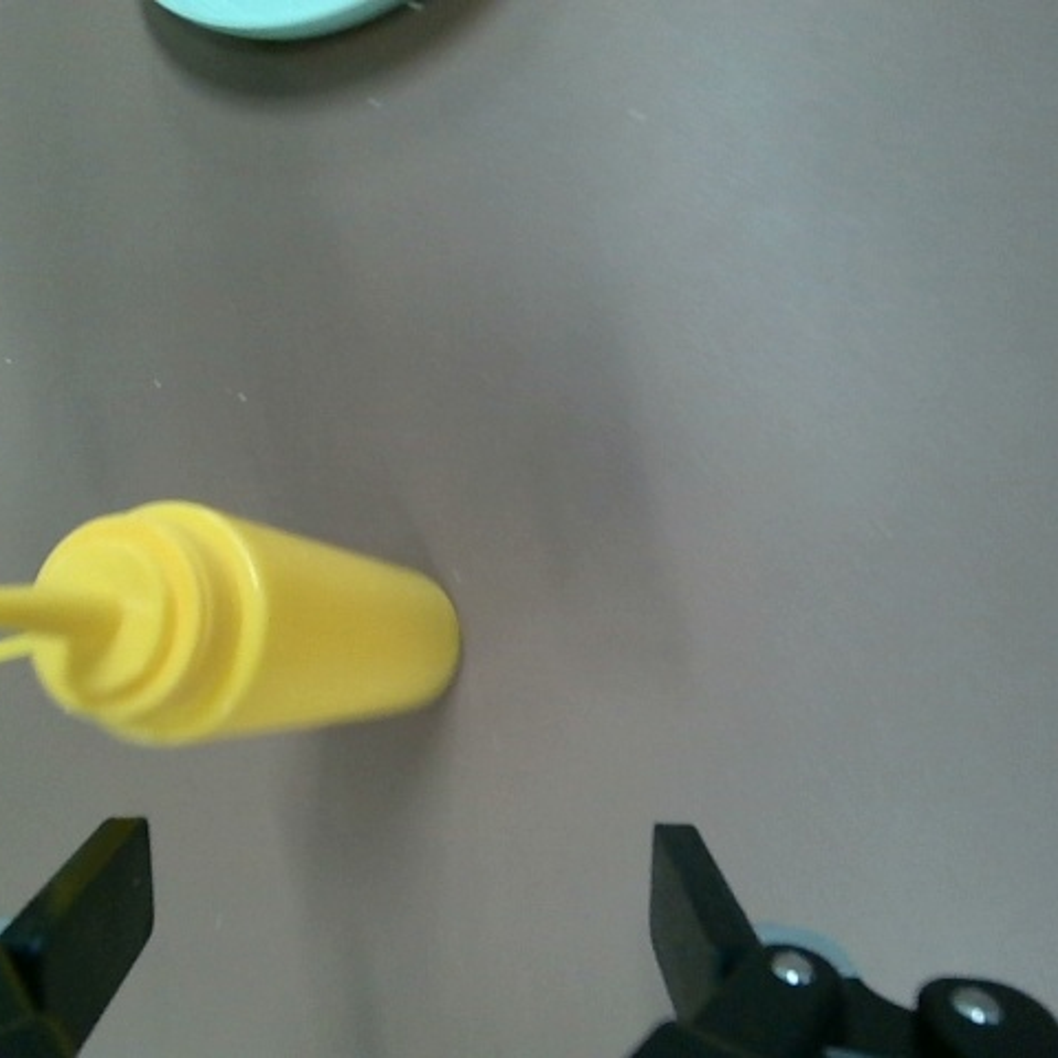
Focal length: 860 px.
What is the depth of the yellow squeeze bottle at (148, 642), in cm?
15.9
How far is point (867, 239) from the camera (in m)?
0.265
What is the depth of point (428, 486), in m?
0.297
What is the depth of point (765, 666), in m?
0.256
